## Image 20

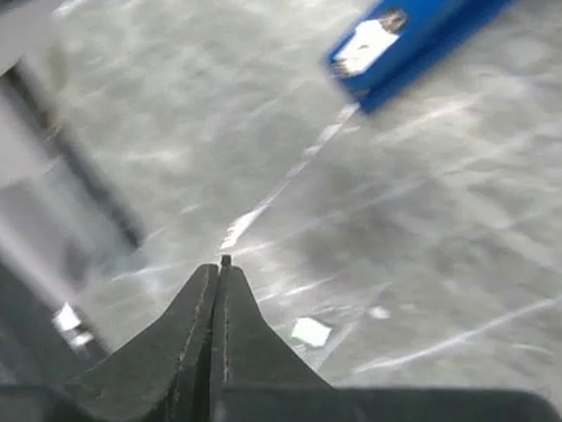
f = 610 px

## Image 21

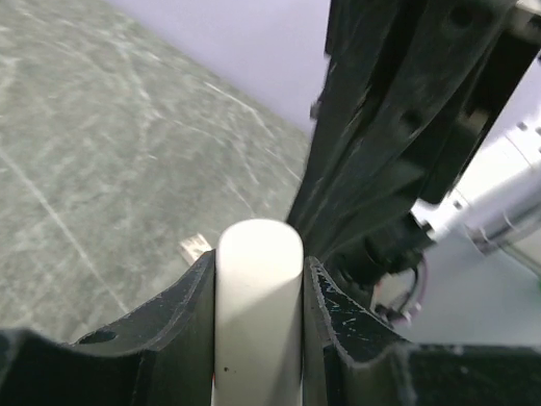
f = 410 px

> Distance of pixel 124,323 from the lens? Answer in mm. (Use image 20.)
around 361 mm
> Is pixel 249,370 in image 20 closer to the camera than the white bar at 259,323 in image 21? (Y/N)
Y
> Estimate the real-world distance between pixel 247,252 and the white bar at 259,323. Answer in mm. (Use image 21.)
around 22 mm
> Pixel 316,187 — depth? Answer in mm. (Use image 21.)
around 150 mm
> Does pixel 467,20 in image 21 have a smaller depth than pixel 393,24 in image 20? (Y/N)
Y
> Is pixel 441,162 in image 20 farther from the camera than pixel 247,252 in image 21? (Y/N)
Y
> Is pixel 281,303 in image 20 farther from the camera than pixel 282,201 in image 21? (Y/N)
N
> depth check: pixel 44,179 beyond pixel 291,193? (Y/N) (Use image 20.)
N
